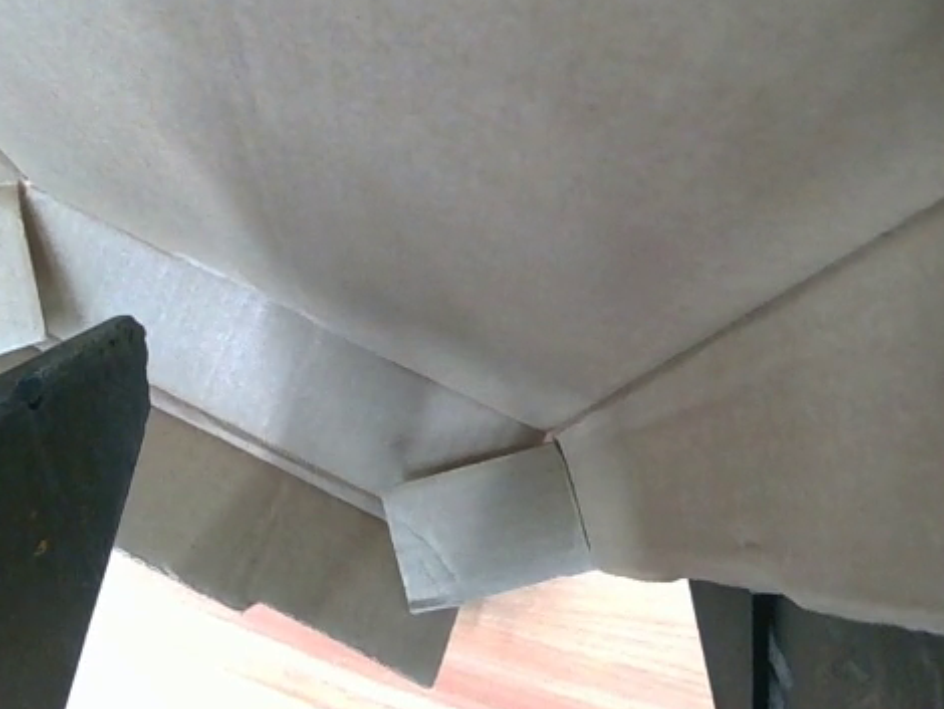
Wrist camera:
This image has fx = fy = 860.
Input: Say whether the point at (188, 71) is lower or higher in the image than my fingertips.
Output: higher
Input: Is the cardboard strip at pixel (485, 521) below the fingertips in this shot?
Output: yes
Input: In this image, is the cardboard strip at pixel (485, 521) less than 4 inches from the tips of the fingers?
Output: yes
